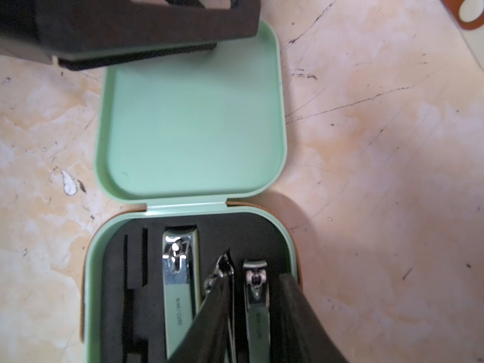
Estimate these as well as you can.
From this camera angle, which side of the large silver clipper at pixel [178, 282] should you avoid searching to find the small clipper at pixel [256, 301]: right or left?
Left.
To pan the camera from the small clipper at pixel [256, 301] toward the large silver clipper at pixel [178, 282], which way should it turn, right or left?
Left.
